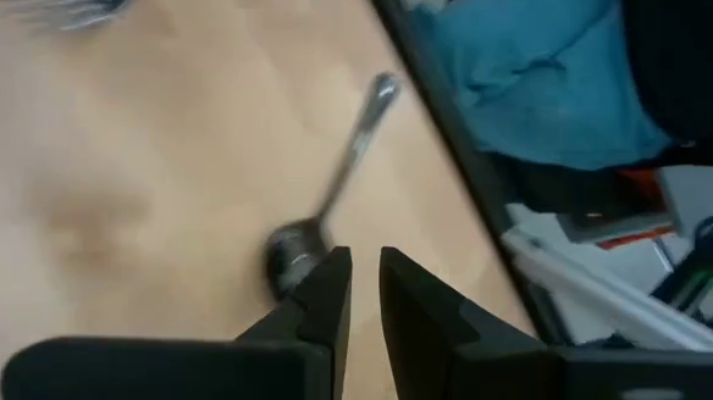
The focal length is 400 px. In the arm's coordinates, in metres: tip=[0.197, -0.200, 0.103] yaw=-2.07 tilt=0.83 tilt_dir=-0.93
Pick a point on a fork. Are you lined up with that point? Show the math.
Fork: pixel (76, 4)
Going straight down, the gripper lands at: (256, 306)
Gap right in the image ≈ -0.112 m
Gap up in the image ≈ 0.152 m
Image right, in the arm's axes = (cos(yaw), sin(yaw)) = (cos(-2.07), sin(-2.07)) = (-0.479, -0.878)
Image up, in the arm's axes = (-sin(yaw), cos(yaw)) = (0.878, -0.479)
Move = gap right * image right + gap up * image up = -0.112 * (-0.479, -0.878) + 0.152 * (0.878, -0.479) = (0.187, 0.026) m
Goal = tip + move = (0.197, -0.200) + (0.187, 0.026) = (0.384, -0.174) m
Length of the move = sqrt(0.187^2 + 0.026^2) = 0.189 m
Lined up (within 0.02 m)? 0.189 >= 0.02, so no
